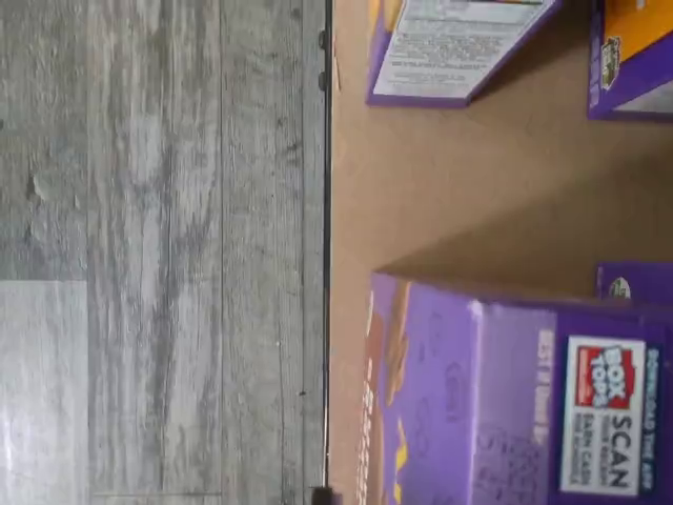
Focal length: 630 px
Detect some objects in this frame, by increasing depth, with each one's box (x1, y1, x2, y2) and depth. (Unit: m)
purple cardboard box: [354, 274, 673, 505]; 0.107 m
purple cardboard box: [367, 0, 562, 107]; 0.223 m
purple cardboard box: [596, 262, 673, 305]; 0.260 m
purple cardboard box: [588, 0, 673, 120]; 0.261 m

